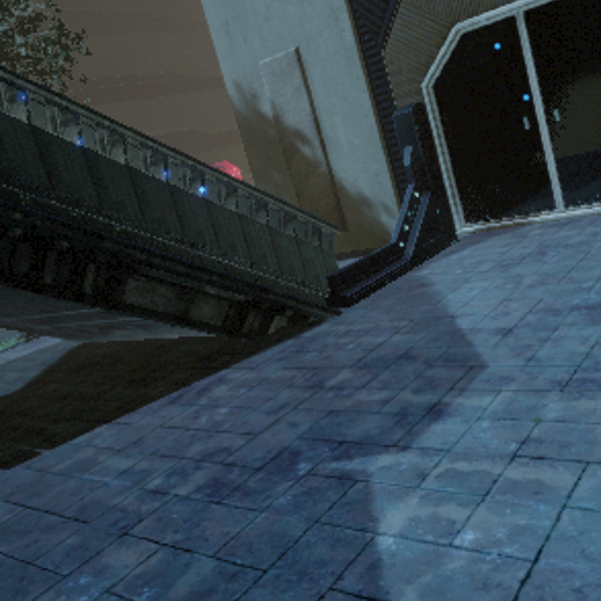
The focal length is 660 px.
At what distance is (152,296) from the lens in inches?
267

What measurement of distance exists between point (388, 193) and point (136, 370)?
5.56m

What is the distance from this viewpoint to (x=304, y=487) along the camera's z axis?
4.13 m

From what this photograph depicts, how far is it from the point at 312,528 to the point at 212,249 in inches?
162

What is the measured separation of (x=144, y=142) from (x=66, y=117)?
0.77 metres

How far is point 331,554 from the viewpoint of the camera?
337 cm

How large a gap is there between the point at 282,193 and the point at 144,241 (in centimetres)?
680

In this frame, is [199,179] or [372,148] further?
[372,148]

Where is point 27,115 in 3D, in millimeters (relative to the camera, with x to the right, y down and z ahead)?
(-2381, -1642, 5827)

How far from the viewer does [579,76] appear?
8.94 metres

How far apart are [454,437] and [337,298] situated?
4.26m

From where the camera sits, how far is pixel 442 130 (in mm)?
10479

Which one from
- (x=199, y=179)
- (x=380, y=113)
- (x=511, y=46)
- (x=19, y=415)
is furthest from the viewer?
(x=380, y=113)

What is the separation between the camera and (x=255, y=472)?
4522 mm

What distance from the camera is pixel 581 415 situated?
13.0ft

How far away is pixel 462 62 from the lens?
32.5 ft

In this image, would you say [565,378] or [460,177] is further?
[460,177]

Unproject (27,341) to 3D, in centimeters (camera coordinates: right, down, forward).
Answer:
(-512, 73, 1278)

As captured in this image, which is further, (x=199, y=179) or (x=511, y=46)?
(x=511, y=46)

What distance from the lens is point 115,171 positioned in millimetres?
6477

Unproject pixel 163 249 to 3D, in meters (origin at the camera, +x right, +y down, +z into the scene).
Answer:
(-1.36, -0.54, 6.67)

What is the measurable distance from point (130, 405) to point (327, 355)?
2.09m

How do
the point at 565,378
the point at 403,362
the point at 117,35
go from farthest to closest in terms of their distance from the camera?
the point at 117,35
the point at 403,362
the point at 565,378
